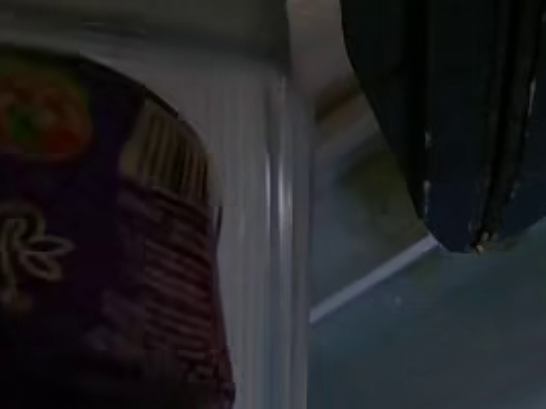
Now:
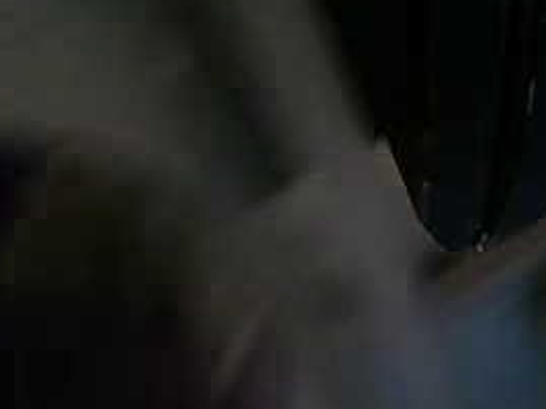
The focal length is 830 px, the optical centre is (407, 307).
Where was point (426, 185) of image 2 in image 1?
on the gripper
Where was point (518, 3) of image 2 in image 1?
on the gripper
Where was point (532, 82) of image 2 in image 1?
on the gripper
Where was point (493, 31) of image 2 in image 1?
on the gripper
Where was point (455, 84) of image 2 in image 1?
on the gripper
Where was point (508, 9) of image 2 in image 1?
on the gripper
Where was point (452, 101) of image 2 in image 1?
on the gripper
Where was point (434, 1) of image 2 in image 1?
on the gripper
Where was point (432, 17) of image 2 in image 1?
on the gripper
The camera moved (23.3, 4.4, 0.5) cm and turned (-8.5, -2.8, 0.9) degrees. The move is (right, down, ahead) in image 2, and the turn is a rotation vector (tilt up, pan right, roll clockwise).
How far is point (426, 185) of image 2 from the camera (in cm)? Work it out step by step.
In image 1: it moves with the camera, so can't triangulate
Estimated depth: about 8.9 cm
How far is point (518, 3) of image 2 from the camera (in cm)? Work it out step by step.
In image 1: it moves with the camera, so can't triangulate
Estimated depth: about 6.8 cm
